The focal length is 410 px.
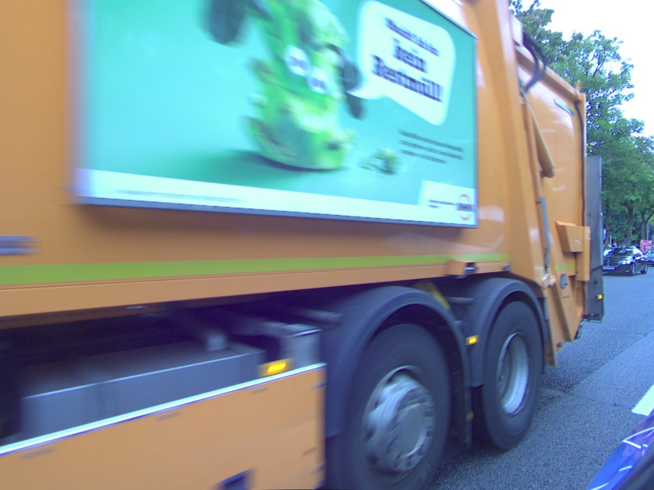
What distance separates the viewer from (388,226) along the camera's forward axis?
6.82ft

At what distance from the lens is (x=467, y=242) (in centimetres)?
280

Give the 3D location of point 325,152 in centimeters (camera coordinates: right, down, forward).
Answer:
(-1, -39, 178)

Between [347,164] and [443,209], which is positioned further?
[443,209]

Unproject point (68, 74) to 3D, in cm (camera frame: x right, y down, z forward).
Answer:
(-77, -49, 117)

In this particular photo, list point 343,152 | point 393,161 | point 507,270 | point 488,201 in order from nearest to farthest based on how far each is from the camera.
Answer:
1. point 343,152
2. point 393,161
3. point 488,201
4. point 507,270

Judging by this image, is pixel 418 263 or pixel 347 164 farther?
pixel 418 263

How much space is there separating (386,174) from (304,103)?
51 cm

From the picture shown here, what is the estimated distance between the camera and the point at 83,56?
1039 millimetres

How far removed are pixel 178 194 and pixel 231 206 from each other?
182 mm

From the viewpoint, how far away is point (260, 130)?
155 centimetres

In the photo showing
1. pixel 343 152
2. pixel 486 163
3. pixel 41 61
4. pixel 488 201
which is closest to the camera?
pixel 41 61

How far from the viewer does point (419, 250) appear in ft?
8.06

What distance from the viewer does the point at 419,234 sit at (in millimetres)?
2469

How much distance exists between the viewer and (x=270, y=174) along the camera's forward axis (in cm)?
158

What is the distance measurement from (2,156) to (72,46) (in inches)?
12.8

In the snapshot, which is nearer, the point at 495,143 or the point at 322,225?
the point at 322,225

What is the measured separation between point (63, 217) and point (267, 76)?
2.47 ft

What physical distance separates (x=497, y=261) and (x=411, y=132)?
1522 millimetres

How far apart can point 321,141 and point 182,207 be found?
0.77m

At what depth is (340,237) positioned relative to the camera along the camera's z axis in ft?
6.60

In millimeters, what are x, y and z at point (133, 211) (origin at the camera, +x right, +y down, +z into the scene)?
(-640, -107, 1314)

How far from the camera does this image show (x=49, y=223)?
1085mm
